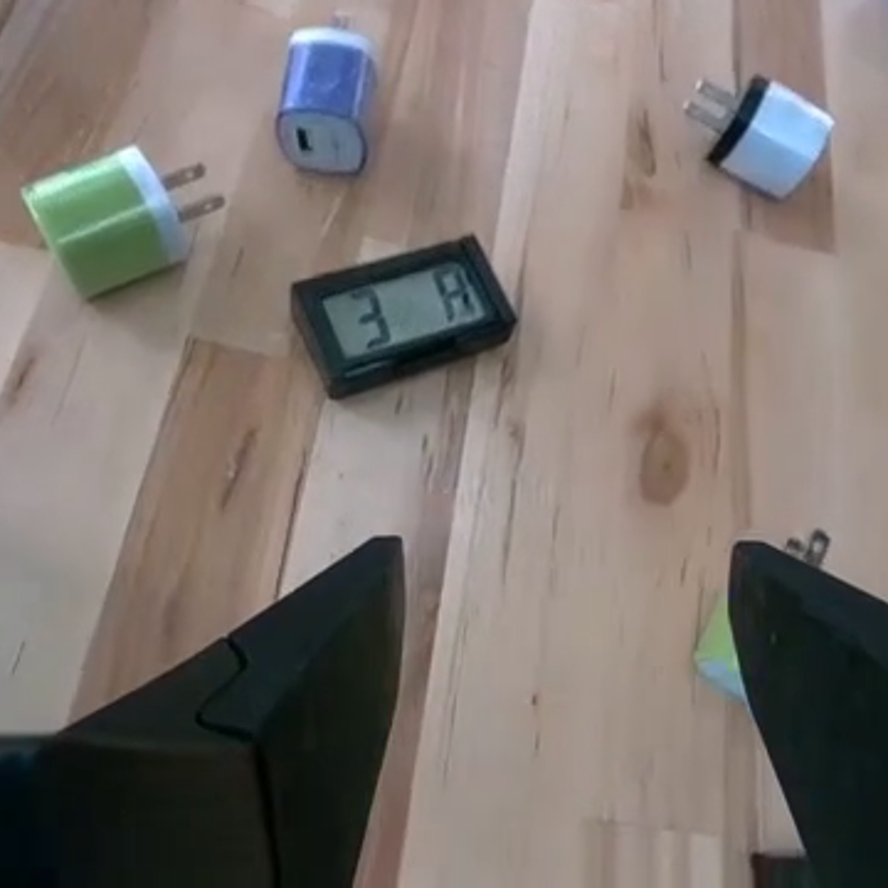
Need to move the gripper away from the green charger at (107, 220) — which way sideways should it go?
Right.
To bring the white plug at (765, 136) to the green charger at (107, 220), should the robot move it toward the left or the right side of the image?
Left.
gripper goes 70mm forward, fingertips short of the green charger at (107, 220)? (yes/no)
Yes.
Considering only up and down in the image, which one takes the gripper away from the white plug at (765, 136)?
Down.
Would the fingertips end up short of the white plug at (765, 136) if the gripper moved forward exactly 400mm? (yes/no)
No.
